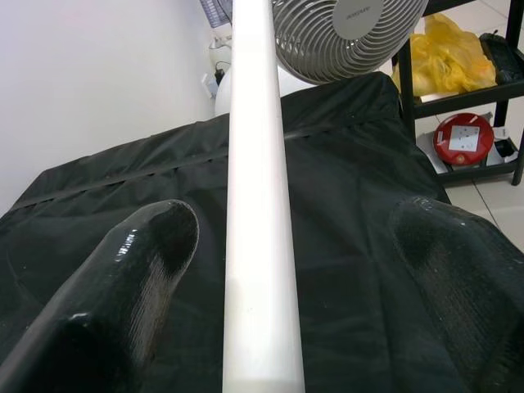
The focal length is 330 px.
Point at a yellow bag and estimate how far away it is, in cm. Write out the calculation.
Position in the image: (450, 63)
Endpoints: (448, 18), (455, 92)
Size in the image = √((455 − 448)² + (92 − 18)²) = 74 px
True size ≈ 20.4 cm
Distance from the camera = focal length × true size ÷ size in the image = 330 × 20.4 ÷ 74 = 91.0 cm
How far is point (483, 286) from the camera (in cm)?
6.4
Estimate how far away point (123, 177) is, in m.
0.459
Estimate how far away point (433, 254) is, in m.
0.082
